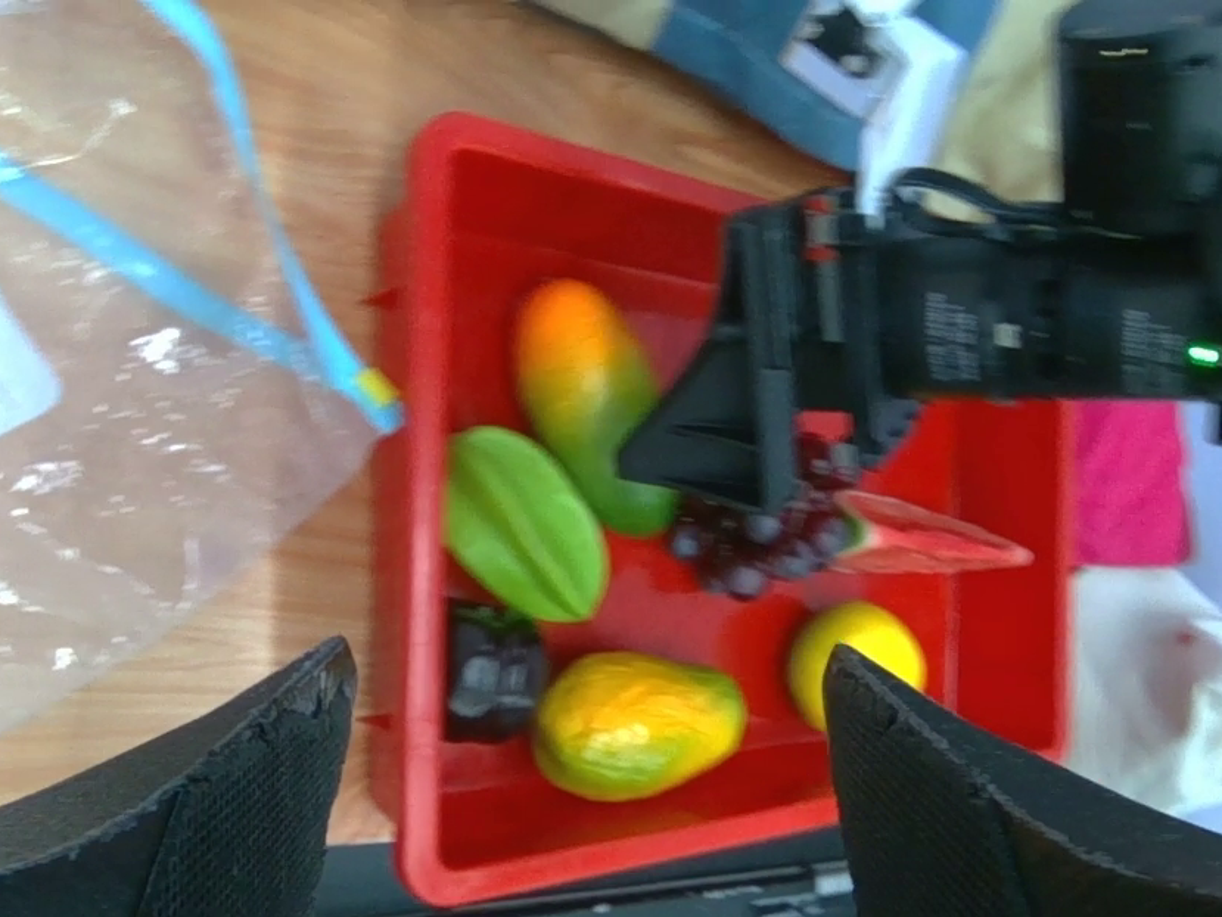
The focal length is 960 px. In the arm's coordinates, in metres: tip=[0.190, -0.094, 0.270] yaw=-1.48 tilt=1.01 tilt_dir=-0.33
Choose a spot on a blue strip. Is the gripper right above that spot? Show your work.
Blue strip: pixel (39, 201)
Going straight down, the gripper lands at: (210, 588)
Error right in the picture ≈ -0.063 m
Error up in the picture ≈ 0.140 m
Picture right, in the arm's axes = (cos(yaw), sin(yaw)) = (cos(-1.48), sin(-1.48)) = (0.091, -0.996)
Picture up, in the arm's axes = (-sin(yaw), cos(yaw)) = (0.996, 0.091)
Move = error right × picture right + error up × picture up = -0.063 × (0.091, -0.996) + 0.140 × (0.996, 0.091) = (0.134, 0.075) m
Goal = tip + move = (0.190, -0.094) + (0.134, 0.075) = (0.324, -0.019) m
Length of the move = √(0.134² + 0.075²) = 0.154 m
Lined up (within 0.02 m)? 0.154 ≥ 0.02, so no
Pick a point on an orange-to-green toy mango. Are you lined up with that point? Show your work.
Orange-to-green toy mango: pixel (582, 366)
Going straight down, the gripper lands at: (210, 588)
Error right in the picture ≈ 0.140 m
Error up in the picture ≈ 0.096 m
Picture right, in the arm's axes = (cos(yaw), sin(yaw)) = (cos(-1.48), sin(-1.48)) = (0.091, -0.996)
Picture up, in the arm's axes = (-sin(yaw), cos(yaw)) = (0.996, 0.091)
Move = error right × picture right + error up × picture up = 0.140 × (0.091, -0.996) + 0.096 × (0.996, 0.091) = (0.108, -0.131) m
Goal = tip + move = (0.190, -0.094) + (0.108, -0.131) = (0.298, -0.225) m
Length of the move = √(0.108² + (-0.131)²) = 0.170 m
Lined up (within 0.02 m)? 0.170 ≥ 0.02, so no
